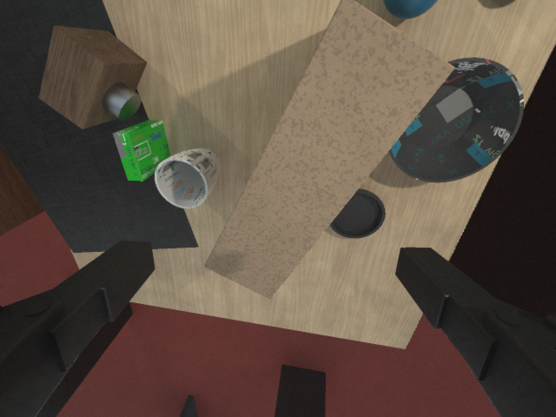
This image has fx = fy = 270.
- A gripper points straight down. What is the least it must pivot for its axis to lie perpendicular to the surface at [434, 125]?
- 0°
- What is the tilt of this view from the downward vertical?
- 31°
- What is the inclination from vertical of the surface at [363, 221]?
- 90°
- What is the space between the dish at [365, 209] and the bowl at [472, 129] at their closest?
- 4 cm
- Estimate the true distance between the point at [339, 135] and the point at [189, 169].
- 22 cm
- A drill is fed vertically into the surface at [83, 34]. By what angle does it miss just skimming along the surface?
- 0°
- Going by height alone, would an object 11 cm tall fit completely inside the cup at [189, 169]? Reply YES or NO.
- NO
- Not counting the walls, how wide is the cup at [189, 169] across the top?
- 5 cm
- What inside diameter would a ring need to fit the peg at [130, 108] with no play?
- 3 cm
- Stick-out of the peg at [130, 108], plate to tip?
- 2 cm
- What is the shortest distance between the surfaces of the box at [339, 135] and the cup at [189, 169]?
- 3 cm
